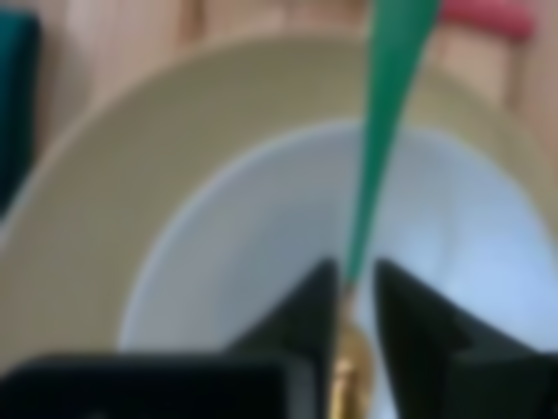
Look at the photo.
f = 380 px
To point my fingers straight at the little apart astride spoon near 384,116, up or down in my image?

Up.

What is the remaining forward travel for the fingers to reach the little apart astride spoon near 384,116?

8 millimeters.

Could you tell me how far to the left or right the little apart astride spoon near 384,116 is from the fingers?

Right: 5 millimeters.

